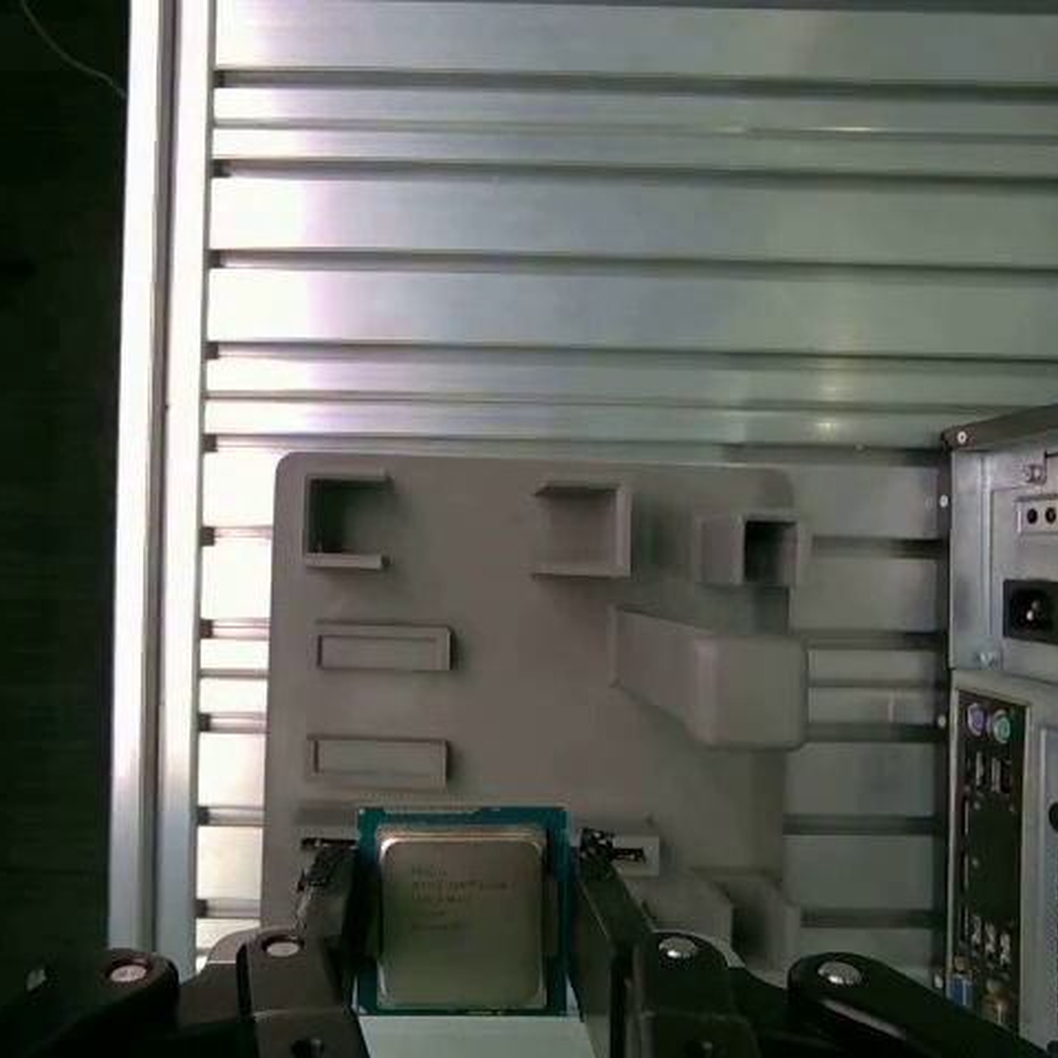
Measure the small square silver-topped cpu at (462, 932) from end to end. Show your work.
Actual span ≈ 3.1 cm
Endpoints: (462, 827), (462, 1008)
Span in the image = 1008 − 827 = 181 px
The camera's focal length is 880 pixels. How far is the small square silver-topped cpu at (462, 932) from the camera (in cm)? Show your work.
Depth = focal length × actual span / span in the image = 880 × 3.1 / 181 = 15.1 cm
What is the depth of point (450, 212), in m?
0.379
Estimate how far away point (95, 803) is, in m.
1.223
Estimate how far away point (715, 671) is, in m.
0.229
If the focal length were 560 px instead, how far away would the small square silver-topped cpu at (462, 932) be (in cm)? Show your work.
Depth = focal length × actual span / span in the image = 560 × 3.1 / 181 = 9.6 cm
